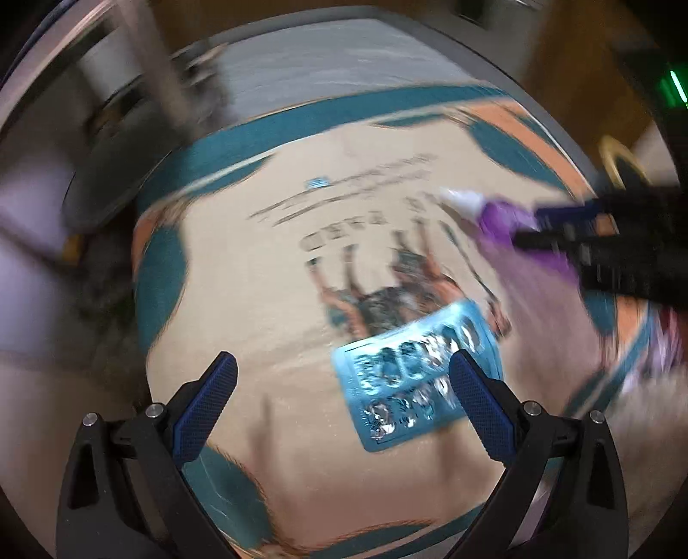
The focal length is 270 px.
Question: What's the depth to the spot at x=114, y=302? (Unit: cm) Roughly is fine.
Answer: 31

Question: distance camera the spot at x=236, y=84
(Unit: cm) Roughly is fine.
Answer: 68

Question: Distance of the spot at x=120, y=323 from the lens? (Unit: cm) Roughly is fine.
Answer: 31

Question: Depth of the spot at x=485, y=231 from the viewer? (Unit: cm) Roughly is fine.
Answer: 17

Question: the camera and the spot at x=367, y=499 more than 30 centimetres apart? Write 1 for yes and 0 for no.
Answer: 0

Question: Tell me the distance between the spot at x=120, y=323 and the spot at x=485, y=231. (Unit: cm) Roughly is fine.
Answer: 48

